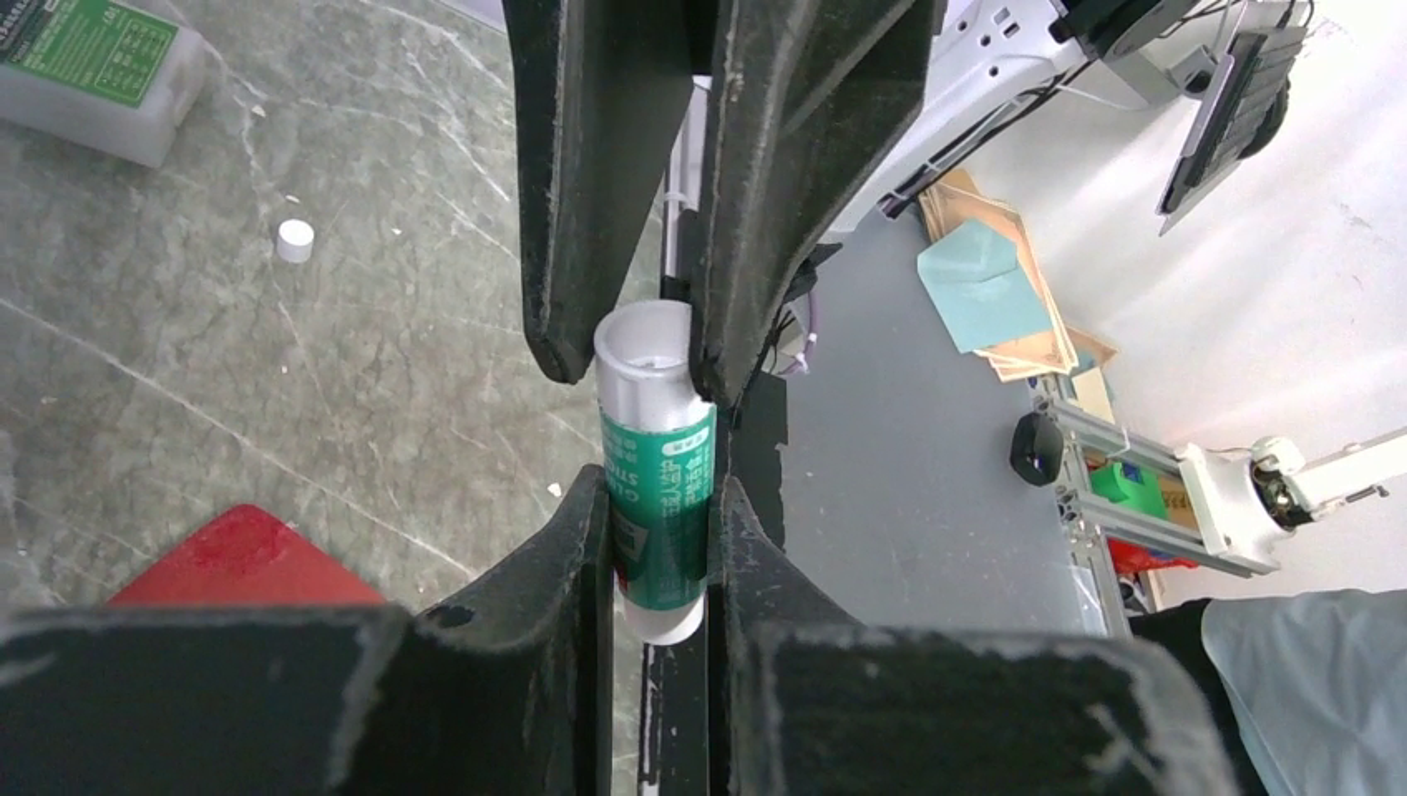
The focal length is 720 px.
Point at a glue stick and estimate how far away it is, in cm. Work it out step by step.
Pixel: (657, 415)
Endpoints: (607, 477), (712, 467)
Span in the image = sqrt((712 - 607)**2 + (477 - 467)**2) = 105 px
True span ~ 1.7 cm
Distance from the camera = focal length * true span / span in the image = 720 * 1.7 / 105 = 11.7 cm
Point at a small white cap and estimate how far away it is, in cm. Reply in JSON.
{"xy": [296, 231], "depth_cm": 45.2}
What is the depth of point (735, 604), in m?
0.081
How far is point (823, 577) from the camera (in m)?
0.577
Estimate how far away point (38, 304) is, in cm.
38.1
